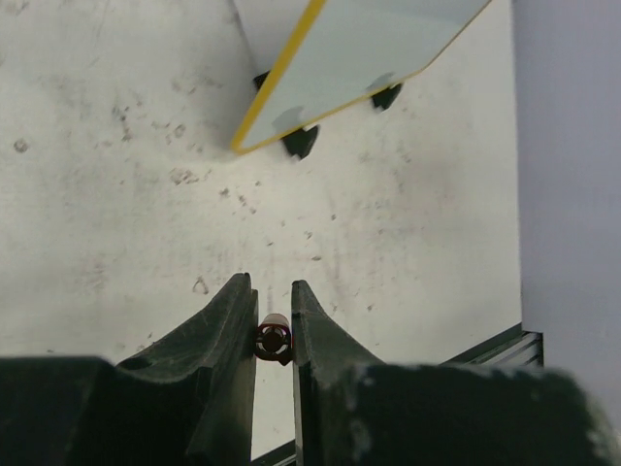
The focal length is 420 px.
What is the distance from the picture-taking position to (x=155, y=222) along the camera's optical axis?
278mm

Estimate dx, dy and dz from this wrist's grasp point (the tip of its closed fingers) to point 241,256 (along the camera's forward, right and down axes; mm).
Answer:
(178, -41, 0)

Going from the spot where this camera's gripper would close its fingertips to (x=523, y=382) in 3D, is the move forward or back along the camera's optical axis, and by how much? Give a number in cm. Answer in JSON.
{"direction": "back", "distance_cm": 11.5}

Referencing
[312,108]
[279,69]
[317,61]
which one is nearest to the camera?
[279,69]

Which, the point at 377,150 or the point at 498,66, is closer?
the point at 377,150

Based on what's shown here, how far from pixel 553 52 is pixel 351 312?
659 mm

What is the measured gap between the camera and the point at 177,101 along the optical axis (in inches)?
11.41

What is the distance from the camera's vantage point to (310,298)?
0.384 feet

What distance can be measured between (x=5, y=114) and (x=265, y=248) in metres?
0.197

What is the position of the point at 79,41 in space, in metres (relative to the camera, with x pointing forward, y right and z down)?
(0.244, -0.139, -0.115)

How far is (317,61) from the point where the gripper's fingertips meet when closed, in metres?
0.158

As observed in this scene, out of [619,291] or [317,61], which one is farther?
[619,291]

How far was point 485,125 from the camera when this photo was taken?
0.653 meters

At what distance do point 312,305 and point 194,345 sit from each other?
3.7 centimetres

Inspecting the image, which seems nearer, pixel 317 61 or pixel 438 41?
pixel 317 61

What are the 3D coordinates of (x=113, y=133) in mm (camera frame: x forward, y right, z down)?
(258, -125, -63)

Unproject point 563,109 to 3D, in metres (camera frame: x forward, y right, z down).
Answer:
(0.762, 0.445, -0.218)

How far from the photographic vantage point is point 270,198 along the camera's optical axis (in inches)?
13.75

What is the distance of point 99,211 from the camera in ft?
0.826

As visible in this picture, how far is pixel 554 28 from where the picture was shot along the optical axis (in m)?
0.769

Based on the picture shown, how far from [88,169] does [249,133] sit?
10.2 centimetres

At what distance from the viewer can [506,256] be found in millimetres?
704

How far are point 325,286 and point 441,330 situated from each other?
0.229 metres

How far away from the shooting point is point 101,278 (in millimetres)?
252

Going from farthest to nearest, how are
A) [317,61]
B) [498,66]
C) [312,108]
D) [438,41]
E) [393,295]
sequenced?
[498,66]
[393,295]
[438,41]
[312,108]
[317,61]

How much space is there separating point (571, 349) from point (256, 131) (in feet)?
2.450

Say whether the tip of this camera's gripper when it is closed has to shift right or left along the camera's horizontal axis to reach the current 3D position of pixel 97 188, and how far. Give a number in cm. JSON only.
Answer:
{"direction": "left", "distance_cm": 11.8}
